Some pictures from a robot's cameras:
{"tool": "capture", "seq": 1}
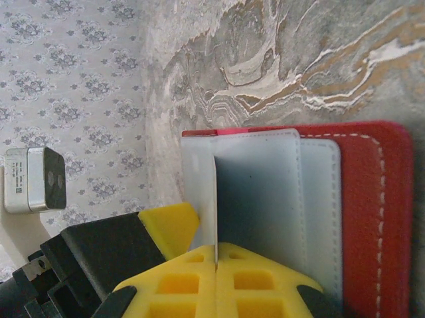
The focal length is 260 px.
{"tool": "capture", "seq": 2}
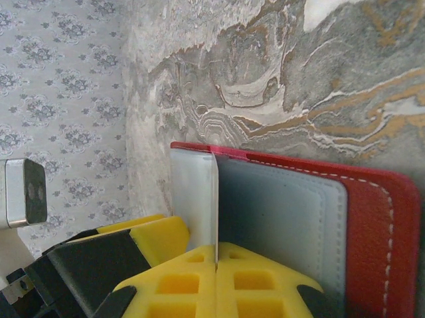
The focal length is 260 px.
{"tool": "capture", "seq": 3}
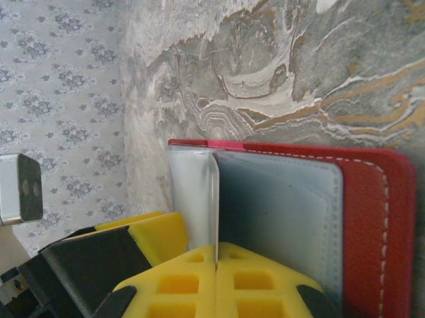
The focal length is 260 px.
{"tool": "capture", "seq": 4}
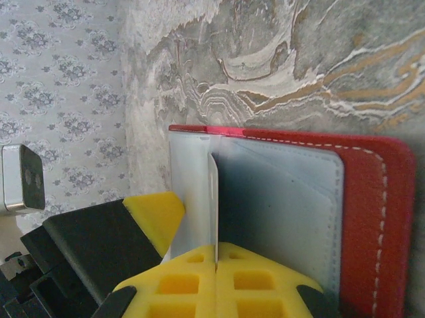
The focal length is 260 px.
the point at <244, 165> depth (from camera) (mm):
98
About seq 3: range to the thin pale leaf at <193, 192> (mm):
145
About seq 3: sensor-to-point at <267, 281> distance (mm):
71
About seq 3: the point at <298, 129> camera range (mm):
78
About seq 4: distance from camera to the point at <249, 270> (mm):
72
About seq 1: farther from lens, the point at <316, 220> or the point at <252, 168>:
point at <252, 168>
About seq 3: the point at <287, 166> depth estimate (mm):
77
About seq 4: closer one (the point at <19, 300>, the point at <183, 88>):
point at <19, 300>
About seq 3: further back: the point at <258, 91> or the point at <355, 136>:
point at <258, 91>
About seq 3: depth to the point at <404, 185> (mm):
49
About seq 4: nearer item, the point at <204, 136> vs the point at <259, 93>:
point at <259, 93>
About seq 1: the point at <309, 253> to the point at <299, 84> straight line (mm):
49
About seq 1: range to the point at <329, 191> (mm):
63
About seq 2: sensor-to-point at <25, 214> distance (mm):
155
